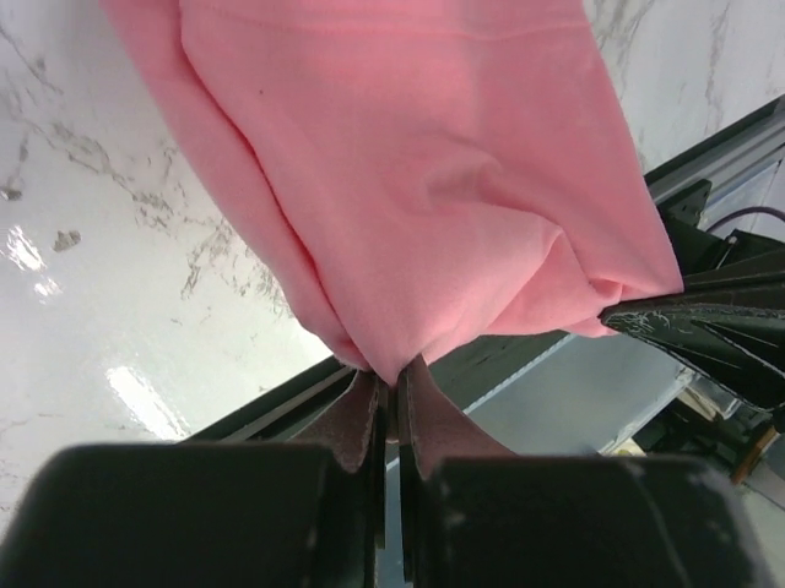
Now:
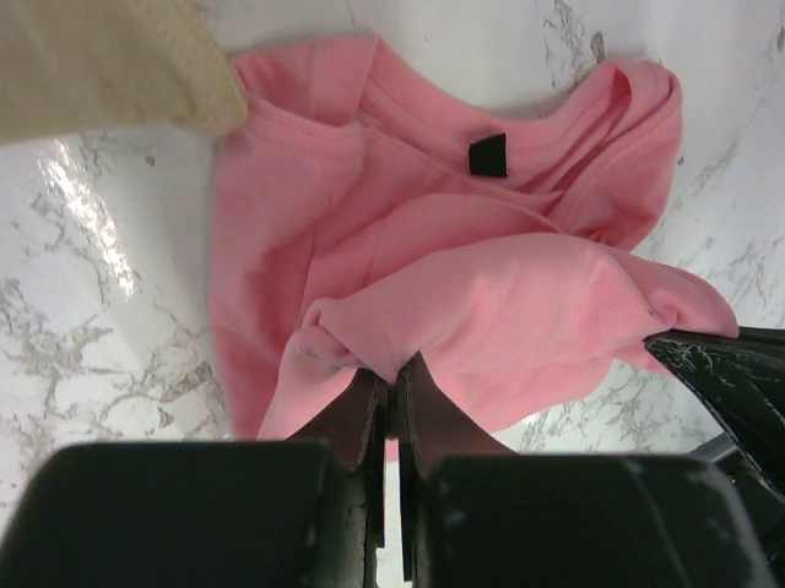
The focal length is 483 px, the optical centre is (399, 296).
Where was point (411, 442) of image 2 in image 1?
on the gripper
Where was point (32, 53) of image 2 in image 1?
out of view
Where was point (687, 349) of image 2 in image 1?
moved
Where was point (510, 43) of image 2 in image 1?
out of view
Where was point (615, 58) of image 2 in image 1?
out of view
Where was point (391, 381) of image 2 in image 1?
on the gripper
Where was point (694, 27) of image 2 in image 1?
out of view
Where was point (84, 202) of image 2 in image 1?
out of view
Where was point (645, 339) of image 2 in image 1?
moved
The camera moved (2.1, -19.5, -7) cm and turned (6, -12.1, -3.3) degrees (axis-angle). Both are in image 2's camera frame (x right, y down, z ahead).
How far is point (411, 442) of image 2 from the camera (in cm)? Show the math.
Match in image 1: it moves with the camera, so can't triangulate
Estimated depth ≈ 7.7 cm
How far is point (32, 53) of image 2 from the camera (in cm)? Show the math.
Match in image 1: out of view, so can't triangulate
Estimated depth ≈ 11.1 cm
